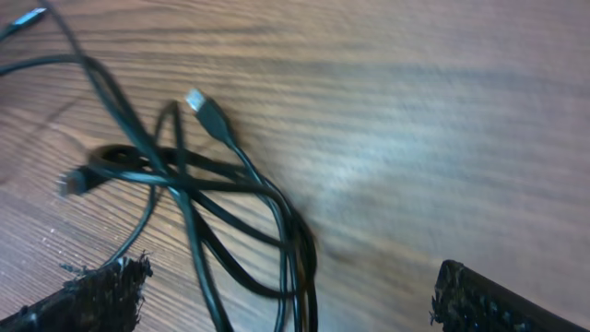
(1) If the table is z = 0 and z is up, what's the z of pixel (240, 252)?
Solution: 0.000m
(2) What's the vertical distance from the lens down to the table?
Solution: 0.192m
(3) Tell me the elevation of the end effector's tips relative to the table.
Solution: 0.097m
